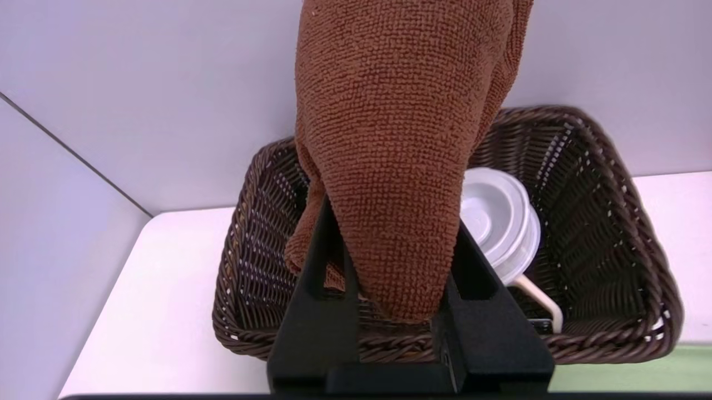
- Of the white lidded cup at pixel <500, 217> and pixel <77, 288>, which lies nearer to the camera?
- That's the white lidded cup at pixel <500, 217>.
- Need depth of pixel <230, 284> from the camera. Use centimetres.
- 26.9 cm from the camera.
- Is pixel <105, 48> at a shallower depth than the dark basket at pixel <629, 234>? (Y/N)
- N.
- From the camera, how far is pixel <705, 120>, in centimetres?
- Close to 29.6 cm.
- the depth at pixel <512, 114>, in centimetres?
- Looks like 29.8 cm.
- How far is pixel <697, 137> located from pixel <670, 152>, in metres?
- Roughly 0.021 m in a straight line.
